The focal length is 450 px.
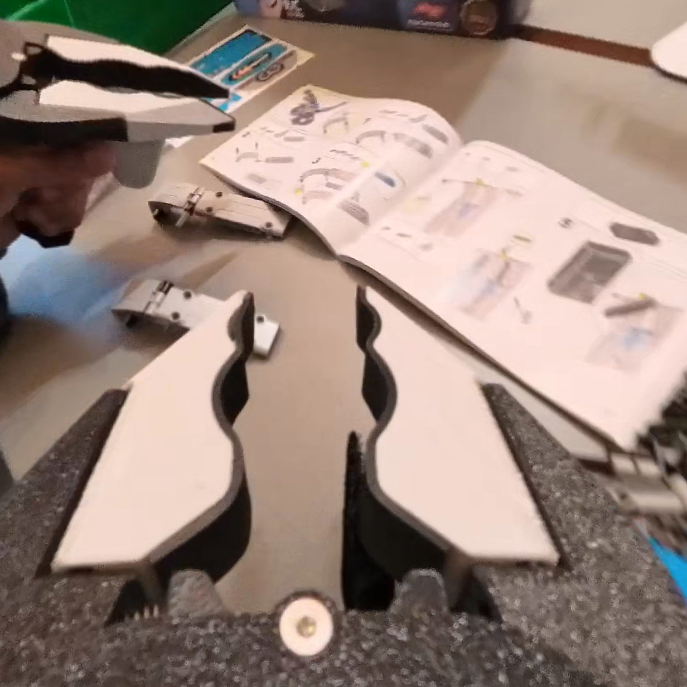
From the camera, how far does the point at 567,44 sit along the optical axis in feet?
1.225

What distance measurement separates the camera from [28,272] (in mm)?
349

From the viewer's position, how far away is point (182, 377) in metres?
0.094

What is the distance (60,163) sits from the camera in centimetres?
24.1

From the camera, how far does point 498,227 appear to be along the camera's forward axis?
27.5 centimetres

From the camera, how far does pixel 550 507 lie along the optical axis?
72 mm

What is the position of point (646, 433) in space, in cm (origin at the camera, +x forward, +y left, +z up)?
(20.9, -13.2, -4.0)

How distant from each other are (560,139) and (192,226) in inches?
10.71

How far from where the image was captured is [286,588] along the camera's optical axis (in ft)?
0.663

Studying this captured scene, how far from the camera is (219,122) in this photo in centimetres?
26.1

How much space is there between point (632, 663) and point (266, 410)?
0.689ft

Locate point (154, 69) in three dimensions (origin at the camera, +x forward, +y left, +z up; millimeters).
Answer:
(257, 113, 163)

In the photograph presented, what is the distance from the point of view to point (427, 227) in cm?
28.1

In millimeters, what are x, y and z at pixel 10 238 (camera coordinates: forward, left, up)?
(282, 223, 70)
